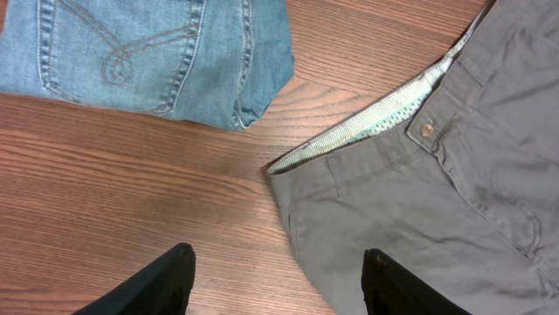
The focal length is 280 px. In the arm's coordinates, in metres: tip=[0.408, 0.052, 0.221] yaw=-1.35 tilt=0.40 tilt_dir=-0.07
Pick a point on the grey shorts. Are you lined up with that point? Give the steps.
Grey shorts: pixel (424, 183)
Going straight down, the gripper lands at: (255, 172)
Error right in the image ≈ 0.205 m
Error up in the image ≈ -0.012 m
Image right, in the arm's axes = (cos(yaw), sin(yaw)) = (cos(-1.35), sin(-1.35)) = (0.219, -0.976)
Image up, in the arm's axes = (-sin(yaw), cos(yaw)) = (0.976, 0.219)
Move = error right × image right + error up × image up = 0.205 × (0.219, -0.976) + (-0.012) × (0.976, 0.219) = (0.033, -0.203) m
Target = tip + move = (0.408, 0.052) + (0.033, -0.203) = (0.441, -0.151) m
Distance to move = √(0.033² + (-0.203)²) = 0.206 m
Lined up (within 0.02 m)? 0.206 ≥ 0.02, so no
